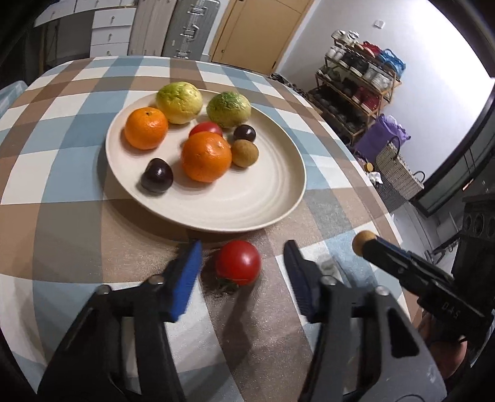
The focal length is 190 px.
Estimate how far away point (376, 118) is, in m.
1.11
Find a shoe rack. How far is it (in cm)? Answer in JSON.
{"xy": [355, 83], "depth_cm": 121.7}
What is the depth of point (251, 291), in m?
0.13
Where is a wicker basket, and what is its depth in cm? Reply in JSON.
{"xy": [399, 169], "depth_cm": 77.4}
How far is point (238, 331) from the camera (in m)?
0.11
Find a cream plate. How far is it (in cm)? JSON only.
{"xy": [247, 203], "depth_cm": 17.3}
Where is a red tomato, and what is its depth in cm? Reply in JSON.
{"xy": [238, 263], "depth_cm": 11.3}
